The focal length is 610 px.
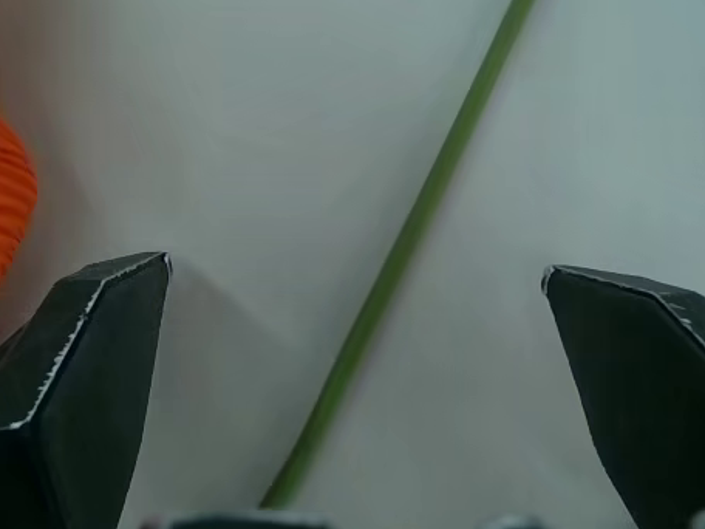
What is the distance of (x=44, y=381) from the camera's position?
59mm

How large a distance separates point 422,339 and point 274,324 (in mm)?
27

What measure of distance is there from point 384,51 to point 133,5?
50 mm

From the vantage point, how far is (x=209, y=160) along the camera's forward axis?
11.1 cm

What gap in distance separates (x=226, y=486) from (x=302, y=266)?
39 millimetres

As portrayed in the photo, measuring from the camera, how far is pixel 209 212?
110 millimetres

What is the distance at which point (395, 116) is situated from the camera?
0.119 m

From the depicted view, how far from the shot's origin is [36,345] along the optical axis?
6.3 cm

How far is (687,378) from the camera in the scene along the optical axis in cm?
7.1

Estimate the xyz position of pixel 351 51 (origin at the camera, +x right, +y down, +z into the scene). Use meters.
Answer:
(0.000, -0.042, 0.120)

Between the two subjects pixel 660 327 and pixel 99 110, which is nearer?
pixel 660 327

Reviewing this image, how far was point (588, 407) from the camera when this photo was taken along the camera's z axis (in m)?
0.093

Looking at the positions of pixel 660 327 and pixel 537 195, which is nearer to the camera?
pixel 660 327

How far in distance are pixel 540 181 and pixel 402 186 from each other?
2.8cm

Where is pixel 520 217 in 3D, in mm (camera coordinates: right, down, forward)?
(32, -9, 120)

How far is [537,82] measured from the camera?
0.419 ft

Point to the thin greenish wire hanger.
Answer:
(446,177)
